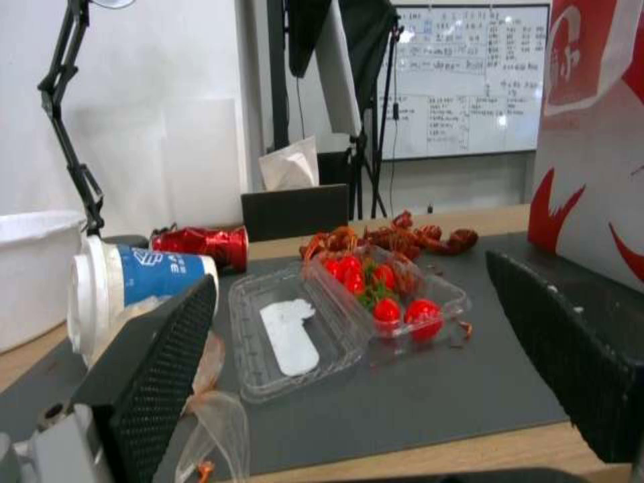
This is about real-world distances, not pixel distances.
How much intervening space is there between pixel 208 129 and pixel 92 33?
0.949 ft

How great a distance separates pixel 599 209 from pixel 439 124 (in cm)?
236.5

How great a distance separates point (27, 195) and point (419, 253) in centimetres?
84.1

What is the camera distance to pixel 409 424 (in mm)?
214

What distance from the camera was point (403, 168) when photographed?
9.231ft

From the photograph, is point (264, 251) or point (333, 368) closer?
point (333, 368)

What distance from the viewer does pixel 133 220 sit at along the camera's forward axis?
2.509 ft

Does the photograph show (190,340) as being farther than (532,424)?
No

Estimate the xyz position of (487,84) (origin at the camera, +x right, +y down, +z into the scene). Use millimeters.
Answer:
(1329, -945, 2583)

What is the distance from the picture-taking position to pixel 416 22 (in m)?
2.414

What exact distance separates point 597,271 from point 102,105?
0.925 m

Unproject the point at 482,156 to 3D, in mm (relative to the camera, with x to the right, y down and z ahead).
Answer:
(1358, -544, 2722)

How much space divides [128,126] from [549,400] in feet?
2.715

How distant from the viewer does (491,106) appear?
2.625 meters

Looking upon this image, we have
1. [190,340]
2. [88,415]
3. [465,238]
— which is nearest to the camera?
[88,415]

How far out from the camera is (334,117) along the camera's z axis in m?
1.520

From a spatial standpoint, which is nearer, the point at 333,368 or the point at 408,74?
the point at 333,368

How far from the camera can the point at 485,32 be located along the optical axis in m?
2.500

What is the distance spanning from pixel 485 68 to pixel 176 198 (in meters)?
2.623

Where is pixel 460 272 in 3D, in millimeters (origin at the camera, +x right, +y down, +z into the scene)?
(195, 31, 453)

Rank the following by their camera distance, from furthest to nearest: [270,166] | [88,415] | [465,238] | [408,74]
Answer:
[408,74] > [270,166] > [465,238] > [88,415]

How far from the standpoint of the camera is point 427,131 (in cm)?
258.2

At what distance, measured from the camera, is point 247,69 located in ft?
2.828
